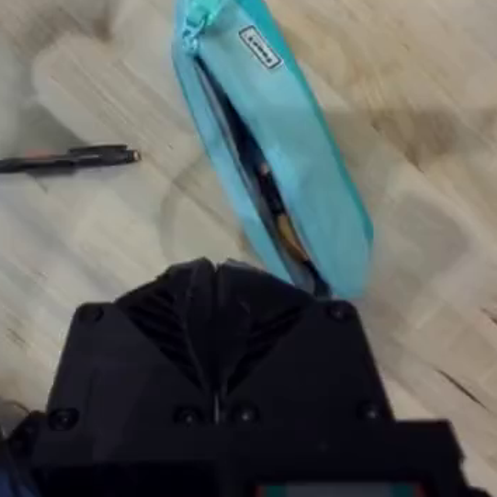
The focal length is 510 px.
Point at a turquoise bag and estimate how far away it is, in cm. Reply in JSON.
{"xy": [268, 141], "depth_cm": 31.3}
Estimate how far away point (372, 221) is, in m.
0.407
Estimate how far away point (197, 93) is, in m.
0.333
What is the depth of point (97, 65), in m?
0.400
